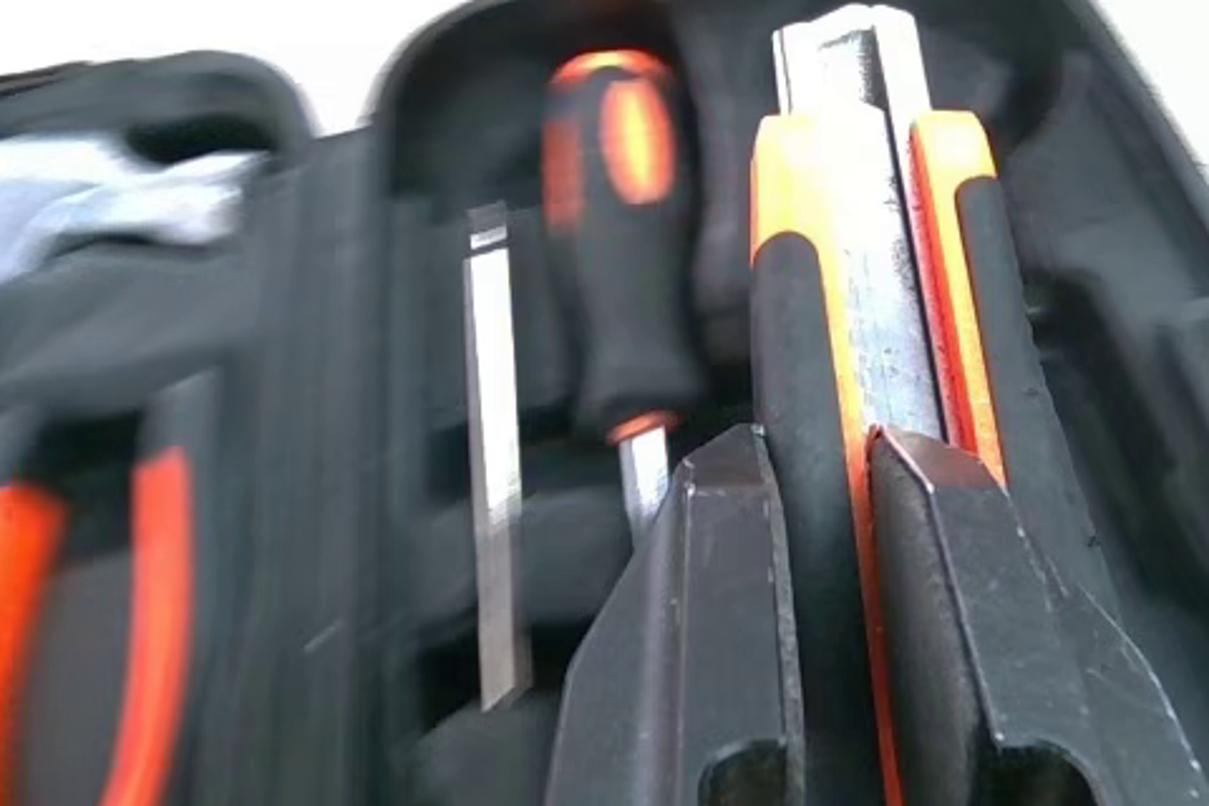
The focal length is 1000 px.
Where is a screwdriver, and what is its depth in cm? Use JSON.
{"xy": [618, 167], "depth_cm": 17.8}
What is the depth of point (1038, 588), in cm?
6.6
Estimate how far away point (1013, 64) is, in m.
0.189
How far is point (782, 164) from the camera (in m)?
0.122
